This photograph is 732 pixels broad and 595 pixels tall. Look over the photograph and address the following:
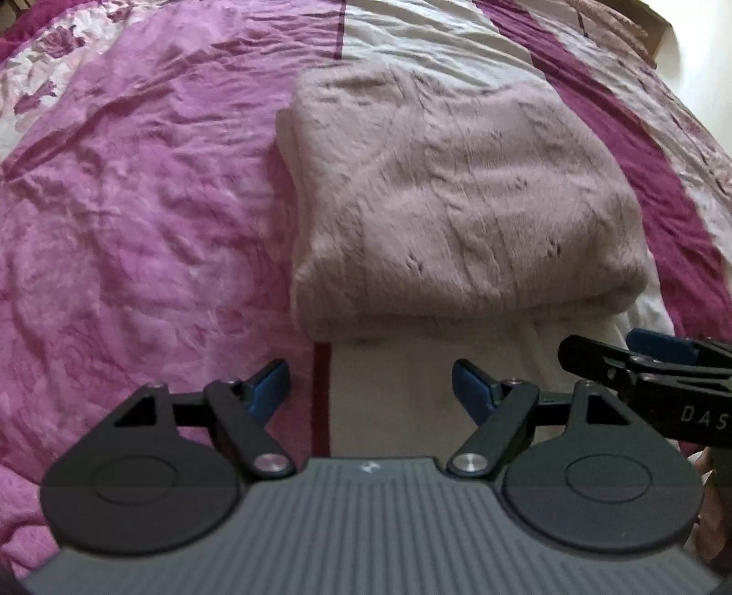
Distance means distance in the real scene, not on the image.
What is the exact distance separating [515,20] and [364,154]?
68.1 cm

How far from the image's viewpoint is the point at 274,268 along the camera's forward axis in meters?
0.18

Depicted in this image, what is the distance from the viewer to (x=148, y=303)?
15.3cm

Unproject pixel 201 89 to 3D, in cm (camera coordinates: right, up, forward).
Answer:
(-16.8, 18.9, 26.6)

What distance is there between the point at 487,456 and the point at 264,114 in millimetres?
291

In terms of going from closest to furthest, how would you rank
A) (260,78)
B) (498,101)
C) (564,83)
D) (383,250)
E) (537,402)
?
(537,402) → (383,250) → (498,101) → (260,78) → (564,83)

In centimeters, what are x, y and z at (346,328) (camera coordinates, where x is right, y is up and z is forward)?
(-1.1, -2.1, 14.7)

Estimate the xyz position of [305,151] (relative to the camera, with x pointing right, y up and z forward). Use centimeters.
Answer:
(-3.1, 6.1, 15.1)

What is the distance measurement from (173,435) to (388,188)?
0.13 meters

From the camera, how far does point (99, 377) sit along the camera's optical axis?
130 millimetres

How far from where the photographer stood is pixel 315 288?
11.8 centimetres

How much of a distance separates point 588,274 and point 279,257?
16.6 centimetres

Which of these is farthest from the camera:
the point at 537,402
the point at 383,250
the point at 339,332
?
the point at 339,332

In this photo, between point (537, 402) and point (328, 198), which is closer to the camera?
point (537, 402)

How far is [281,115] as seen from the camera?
0.742ft

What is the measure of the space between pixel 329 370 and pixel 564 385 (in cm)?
13.5

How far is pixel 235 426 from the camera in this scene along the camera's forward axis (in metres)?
0.07

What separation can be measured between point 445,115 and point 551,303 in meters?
0.14

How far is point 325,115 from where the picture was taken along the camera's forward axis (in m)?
0.17

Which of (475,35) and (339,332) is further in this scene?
(475,35)

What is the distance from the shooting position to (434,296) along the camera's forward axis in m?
0.14

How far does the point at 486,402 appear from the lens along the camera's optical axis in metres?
0.10

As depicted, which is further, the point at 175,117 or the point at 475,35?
the point at 475,35
